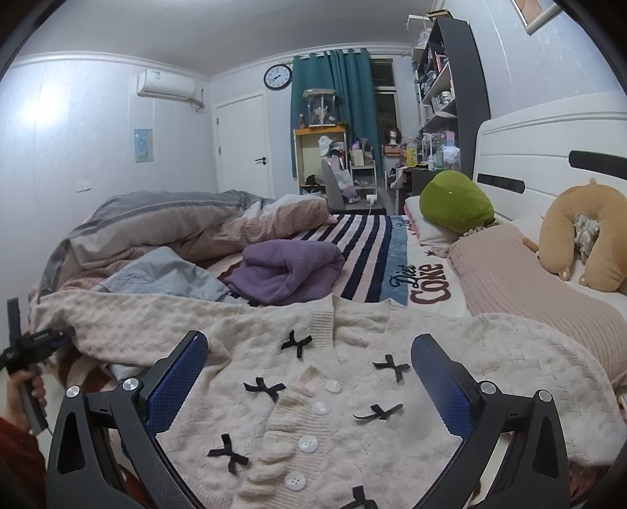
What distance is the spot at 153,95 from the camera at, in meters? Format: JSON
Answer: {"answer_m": 1.989}
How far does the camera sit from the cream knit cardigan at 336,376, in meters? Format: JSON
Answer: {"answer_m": 0.332}
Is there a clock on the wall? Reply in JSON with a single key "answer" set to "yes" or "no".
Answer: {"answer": "yes"}
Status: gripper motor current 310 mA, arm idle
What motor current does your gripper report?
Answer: 310 mA
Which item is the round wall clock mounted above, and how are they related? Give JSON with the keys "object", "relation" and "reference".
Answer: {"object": "round wall clock", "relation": "next to", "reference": "teal curtain"}
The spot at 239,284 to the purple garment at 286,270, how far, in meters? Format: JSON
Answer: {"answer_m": 0.140}
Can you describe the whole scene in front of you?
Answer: I'm looking at a bedroom where a cream knit cardigan with black bows is spread out across a bed, between my gripper's two jaws. Behind it are a folded purple item, rumpled bedding, a green cushion and a tan plush by a white headboard. At the back of the room there are teal curtains, a white door, a wall clock and a dark shelving unit.
